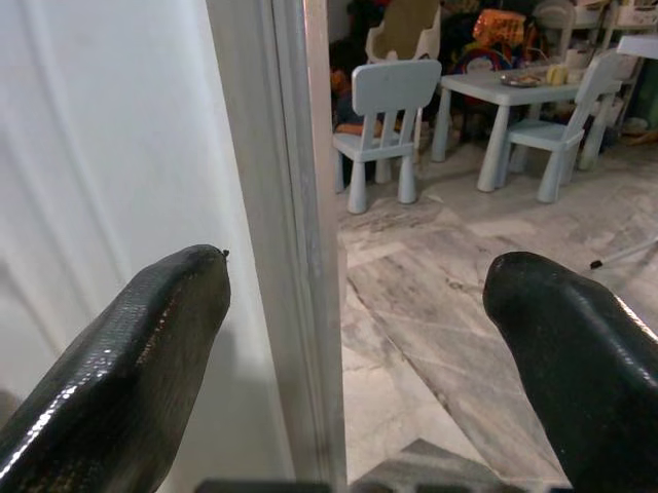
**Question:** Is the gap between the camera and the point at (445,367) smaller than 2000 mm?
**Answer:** Yes.

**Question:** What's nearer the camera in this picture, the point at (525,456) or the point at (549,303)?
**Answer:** The point at (549,303).

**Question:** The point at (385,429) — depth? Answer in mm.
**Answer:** Approximately 987 mm.

